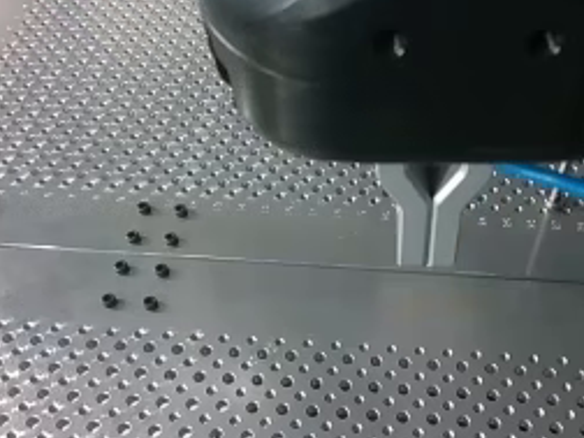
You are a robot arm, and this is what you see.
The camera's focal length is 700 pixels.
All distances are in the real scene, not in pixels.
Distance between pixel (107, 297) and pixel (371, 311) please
7.7 inches.
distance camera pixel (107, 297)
21.2 inches.
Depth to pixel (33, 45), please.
29.6 inches.
